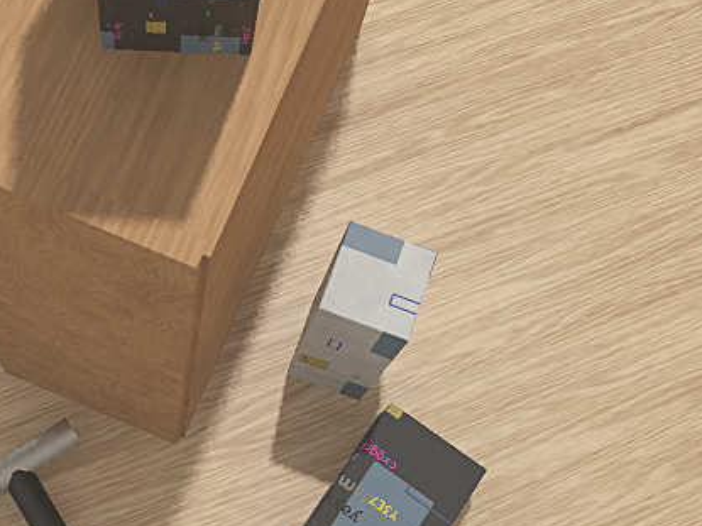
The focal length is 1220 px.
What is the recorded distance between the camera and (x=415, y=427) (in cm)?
96.5

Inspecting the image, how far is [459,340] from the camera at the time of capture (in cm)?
105.7

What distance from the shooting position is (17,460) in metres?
0.942

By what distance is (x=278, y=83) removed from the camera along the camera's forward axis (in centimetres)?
56.5

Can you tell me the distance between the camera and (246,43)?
0.555m

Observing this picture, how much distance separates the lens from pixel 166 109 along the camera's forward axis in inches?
21.75

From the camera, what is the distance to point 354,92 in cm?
111.3

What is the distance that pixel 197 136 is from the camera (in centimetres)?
55.1

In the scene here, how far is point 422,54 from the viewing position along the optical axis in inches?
44.68
